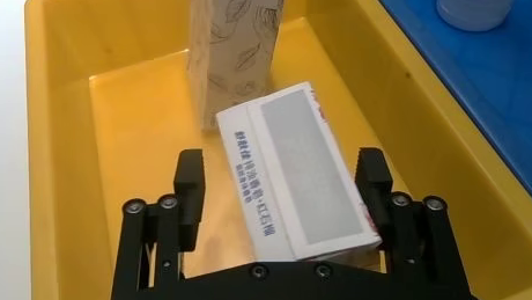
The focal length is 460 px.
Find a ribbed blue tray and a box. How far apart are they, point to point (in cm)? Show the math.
Ribbed blue tray: at (515, 74), depth ≈ 28.8 cm
Box: at (304, 209), depth ≈ 13.9 cm
Offset across the image ≈ 15.7 cm
Depth offset = 28.8 − 13.9 = 14.9 cm
Straight-line distance = √(offset across the image² + depth offset²) = √(15.7² + 14.9²) = 21.6 cm
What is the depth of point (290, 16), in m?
0.322
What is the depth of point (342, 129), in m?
0.269
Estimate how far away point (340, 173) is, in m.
0.145
